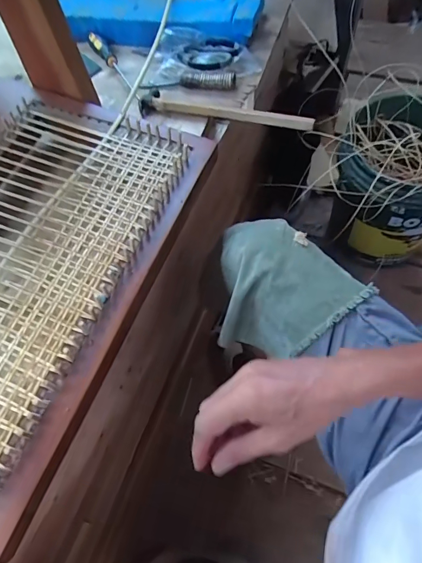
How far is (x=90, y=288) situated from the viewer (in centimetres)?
42.5

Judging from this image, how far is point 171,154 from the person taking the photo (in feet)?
1.699

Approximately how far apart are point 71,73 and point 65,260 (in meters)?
0.277

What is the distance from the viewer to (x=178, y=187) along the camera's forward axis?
1.635 feet

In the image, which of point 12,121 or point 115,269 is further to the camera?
point 12,121

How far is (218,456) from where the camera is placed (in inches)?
12.89

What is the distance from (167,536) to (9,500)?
513 millimetres

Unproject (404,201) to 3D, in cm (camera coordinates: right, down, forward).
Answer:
(40.2, -16.6, 81.6)

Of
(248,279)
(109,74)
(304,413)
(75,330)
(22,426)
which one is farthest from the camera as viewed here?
(109,74)

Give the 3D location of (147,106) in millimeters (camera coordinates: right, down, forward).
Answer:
(-101, -279, 626)

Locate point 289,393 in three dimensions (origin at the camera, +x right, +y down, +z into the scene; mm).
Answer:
(62, 87, 307)

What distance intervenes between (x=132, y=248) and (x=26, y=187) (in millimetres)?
167

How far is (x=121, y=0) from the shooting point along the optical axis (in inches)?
28.53

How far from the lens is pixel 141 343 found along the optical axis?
1.755 feet

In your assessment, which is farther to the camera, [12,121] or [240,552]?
[240,552]

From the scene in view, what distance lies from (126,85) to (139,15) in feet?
0.505

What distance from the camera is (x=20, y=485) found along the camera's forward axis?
1.109 feet

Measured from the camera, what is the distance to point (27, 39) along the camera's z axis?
51.3cm

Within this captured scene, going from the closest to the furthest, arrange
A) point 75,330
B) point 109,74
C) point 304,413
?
point 304,413 < point 75,330 < point 109,74

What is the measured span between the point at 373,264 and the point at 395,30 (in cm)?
171.0

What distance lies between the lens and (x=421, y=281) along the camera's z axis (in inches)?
41.60

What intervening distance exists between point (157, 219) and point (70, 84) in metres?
0.250

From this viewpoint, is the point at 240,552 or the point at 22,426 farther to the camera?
the point at 240,552
